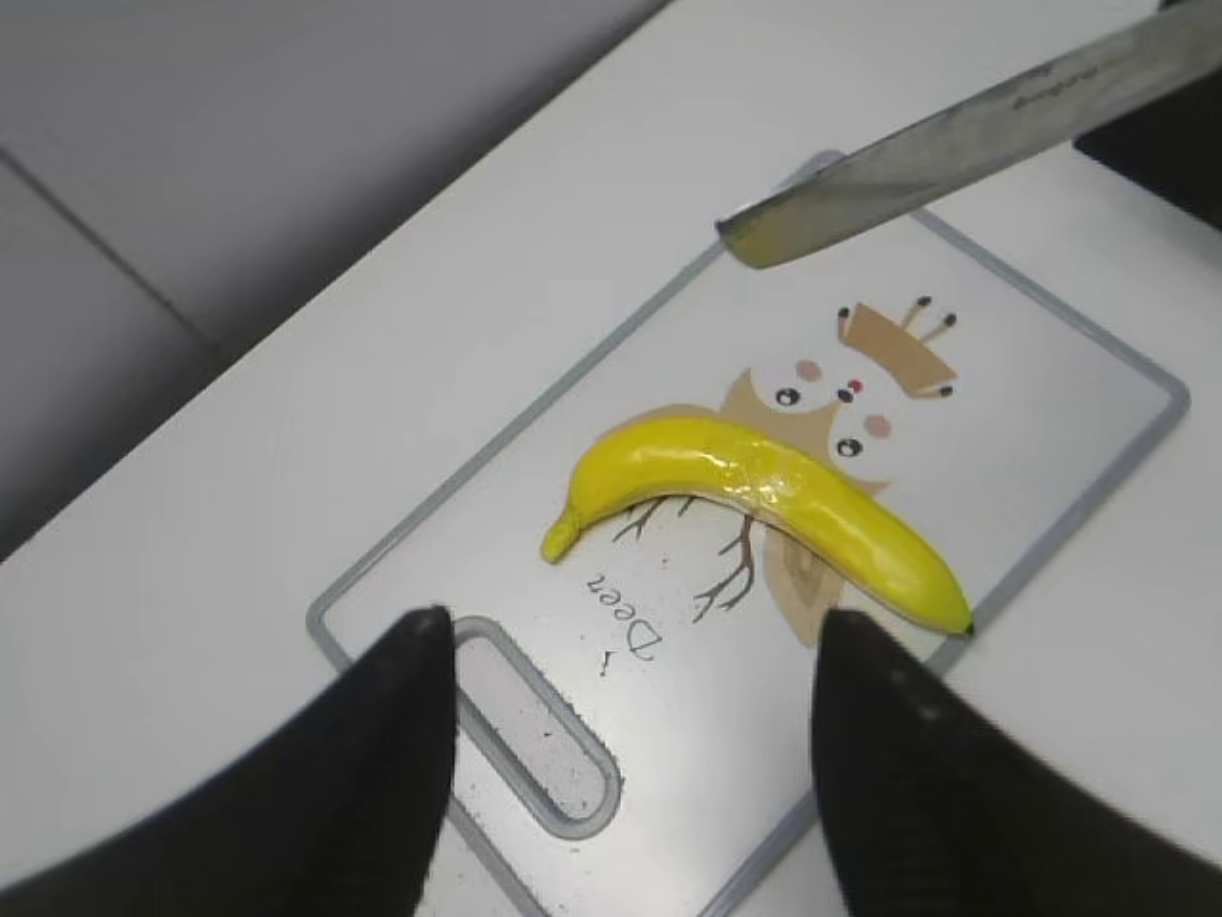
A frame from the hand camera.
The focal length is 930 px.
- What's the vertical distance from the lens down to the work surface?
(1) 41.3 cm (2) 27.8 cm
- (1) 41.3 cm
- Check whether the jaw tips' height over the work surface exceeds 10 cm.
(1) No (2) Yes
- (2) Yes
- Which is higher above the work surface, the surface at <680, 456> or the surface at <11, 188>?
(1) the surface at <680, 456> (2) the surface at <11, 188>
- (2) the surface at <11, 188>
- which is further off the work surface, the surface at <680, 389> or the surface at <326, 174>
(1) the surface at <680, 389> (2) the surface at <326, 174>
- (2) the surface at <326, 174>
